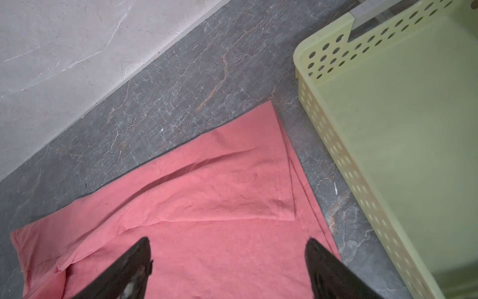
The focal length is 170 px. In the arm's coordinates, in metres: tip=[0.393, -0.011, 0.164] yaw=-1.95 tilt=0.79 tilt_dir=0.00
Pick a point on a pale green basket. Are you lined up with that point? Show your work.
Pale green basket: pixel (389, 87)
Going straight down, the gripper lands at: (264, 216)
Error right in the image ~ 0.161 m
Error up in the image ~ 0.146 m
Image right, in the arm's axes = (cos(yaw), sin(yaw)) = (cos(-1.95), sin(-1.95)) = (-0.370, -0.929)
Image up, in the arm's axes = (-sin(yaw), cos(yaw)) = (0.929, -0.370)
Move = error right * image right + error up * image up = 0.161 * (-0.370, -0.929) + 0.146 * (0.929, -0.370) = (0.076, -0.204) m
New position = tip + move = (0.393, -0.011) + (0.076, -0.204) = (0.469, -0.215) m
Length of the move = sqrt(0.076**2 + (-0.204)**2) = 0.218 m
Lined up (within 0.02 m)? 0.218 >= 0.02, so no
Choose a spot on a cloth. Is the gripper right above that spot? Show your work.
Cloth: pixel (219, 201)
Going straight down, the gripper lands at: (264, 216)
Error right in the image ~ -0.068 m
Error up in the image ~ 0.016 m
Image right, in the arm's axes = (cos(yaw), sin(yaw)) = (cos(-1.95), sin(-1.95)) = (-0.370, -0.929)
Image up, in the arm's axes = (-sin(yaw), cos(yaw)) = (0.929, -0.370)
Move = error right * image right + error up * image up = -0.068 * (-0.370, -0.929) + 0.016 * (0.929, -0.370) = (0.040, 0.057) m
New position = tip + move = (0.393, -0.011) + (0.040, 0.057) = (0.433, 0.046) m
Length of the move = sqrt(0.040**2 + 0.057**2) = 0.070 m
Lined up (within 0.02 m)? 0.070 >= 0.02, so no
